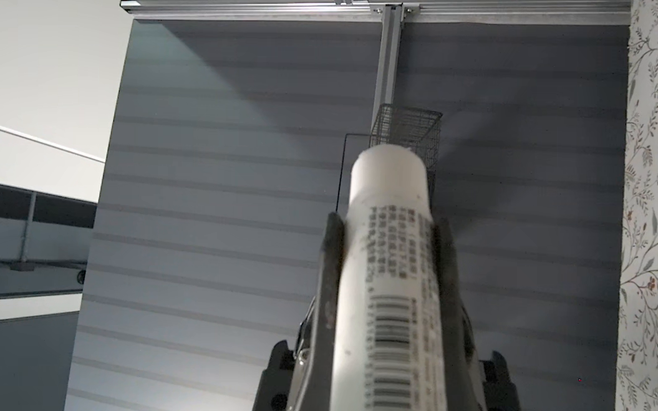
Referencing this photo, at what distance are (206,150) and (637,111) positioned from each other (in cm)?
71.1

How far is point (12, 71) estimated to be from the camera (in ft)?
5.96

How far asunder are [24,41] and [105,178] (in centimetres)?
137.6

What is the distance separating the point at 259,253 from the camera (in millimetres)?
769

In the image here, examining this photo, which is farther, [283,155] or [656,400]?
[283,155]

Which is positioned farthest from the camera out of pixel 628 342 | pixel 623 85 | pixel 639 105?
pixel 623 85

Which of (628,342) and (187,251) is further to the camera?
(187,251)

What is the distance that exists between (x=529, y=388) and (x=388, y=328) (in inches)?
26.09

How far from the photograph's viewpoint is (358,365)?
0.271 feet

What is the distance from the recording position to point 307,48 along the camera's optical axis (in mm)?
802

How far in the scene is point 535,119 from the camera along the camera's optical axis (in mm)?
678

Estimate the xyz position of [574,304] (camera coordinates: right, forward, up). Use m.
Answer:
(0.382, 0.624, -0.144)

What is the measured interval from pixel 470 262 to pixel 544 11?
41.2cm

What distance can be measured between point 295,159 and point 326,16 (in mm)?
260

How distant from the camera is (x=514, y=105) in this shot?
691 millimetres

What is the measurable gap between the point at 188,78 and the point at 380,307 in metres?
0.86

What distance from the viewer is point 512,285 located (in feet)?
2.14

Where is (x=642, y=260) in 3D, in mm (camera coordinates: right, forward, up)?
(383, 484, -63)

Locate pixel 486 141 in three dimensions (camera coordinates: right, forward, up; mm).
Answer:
(267, 695, 100)

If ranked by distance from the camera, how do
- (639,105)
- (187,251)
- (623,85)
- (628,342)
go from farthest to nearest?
1. (187,251)
2. (623,85)
3. (639,105)
4. (628,342)

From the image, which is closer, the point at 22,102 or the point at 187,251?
the point at 187,251

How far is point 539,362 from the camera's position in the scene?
626 millimetres

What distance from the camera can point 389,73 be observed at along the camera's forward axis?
73.7 cm
